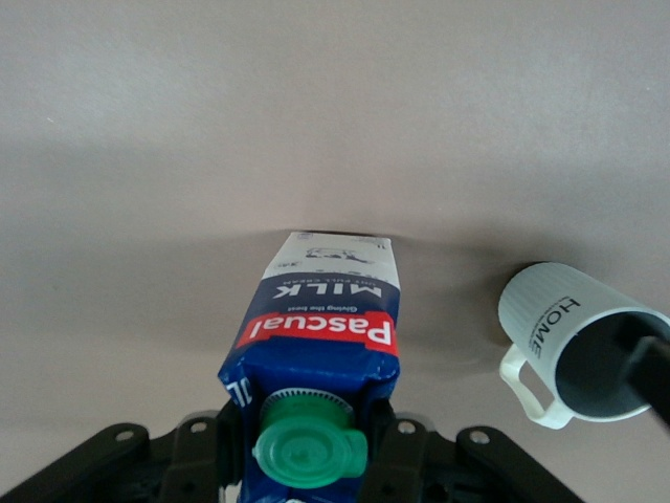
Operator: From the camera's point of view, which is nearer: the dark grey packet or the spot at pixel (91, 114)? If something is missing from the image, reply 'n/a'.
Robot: n/a
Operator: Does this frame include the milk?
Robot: Yep
